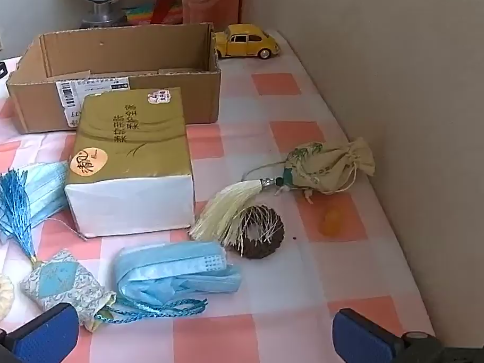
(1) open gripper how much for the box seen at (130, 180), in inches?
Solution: ~3.6 in
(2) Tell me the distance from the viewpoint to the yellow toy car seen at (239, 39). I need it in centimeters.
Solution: ~51.5 cm
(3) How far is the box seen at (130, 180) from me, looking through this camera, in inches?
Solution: ~10.9 in
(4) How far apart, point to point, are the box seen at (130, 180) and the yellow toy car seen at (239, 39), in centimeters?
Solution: ~34.2 cm
